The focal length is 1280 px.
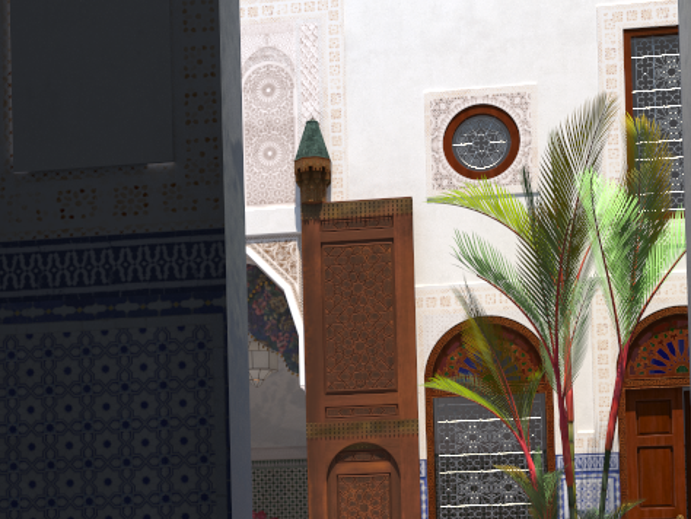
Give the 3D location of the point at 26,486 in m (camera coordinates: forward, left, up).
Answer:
(1.94, 0.49, -0.34)

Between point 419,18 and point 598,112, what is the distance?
1.48 m

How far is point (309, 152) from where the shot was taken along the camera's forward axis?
6.77 metres

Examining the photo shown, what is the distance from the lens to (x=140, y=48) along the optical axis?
207cm

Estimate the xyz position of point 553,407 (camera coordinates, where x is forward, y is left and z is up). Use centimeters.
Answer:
(644, -105, -74)

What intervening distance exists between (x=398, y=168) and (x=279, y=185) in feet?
2.06

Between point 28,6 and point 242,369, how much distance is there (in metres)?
0.68

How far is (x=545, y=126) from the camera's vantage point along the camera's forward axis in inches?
267

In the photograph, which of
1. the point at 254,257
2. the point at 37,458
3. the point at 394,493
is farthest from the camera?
the point at 254,257

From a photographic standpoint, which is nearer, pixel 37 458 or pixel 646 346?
pixel 37 458

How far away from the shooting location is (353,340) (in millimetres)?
6581

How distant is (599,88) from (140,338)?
5.15m

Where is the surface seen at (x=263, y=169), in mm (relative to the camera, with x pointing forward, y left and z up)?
(6906, 432, 453)

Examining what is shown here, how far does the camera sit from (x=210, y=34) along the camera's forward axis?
2067 millimetres

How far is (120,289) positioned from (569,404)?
161 inches

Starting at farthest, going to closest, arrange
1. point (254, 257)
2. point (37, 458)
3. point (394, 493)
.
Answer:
point (254, 257)
point (394, 493)
point (37, 458)

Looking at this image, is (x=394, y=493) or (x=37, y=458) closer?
(x=37, y=458)

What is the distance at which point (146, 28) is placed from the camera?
6.80ft

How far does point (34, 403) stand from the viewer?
197cm

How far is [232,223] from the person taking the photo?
1.89 metres

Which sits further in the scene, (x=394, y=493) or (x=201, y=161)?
(x=394, y=493)

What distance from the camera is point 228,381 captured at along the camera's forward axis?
6.37 feet

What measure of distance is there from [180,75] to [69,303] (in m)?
0.39
